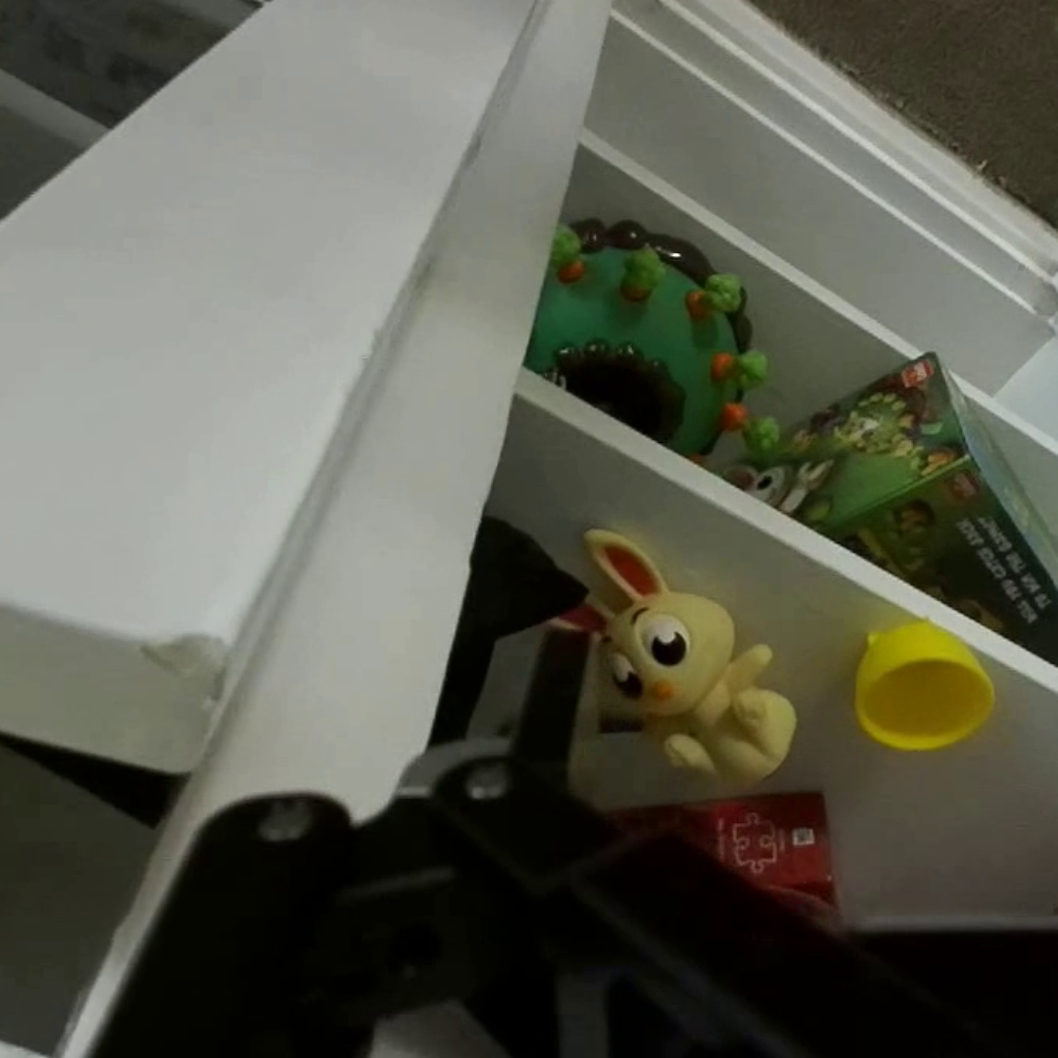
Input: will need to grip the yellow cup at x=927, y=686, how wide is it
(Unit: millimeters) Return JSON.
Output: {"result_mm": 60}
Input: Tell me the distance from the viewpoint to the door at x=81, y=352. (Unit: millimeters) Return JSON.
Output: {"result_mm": 170}
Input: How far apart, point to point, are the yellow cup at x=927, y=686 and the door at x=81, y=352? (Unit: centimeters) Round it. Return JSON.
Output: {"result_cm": 40}
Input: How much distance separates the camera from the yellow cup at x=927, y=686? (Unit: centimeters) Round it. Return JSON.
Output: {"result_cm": 50}
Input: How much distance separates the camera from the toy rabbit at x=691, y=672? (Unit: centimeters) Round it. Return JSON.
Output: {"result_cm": 47}
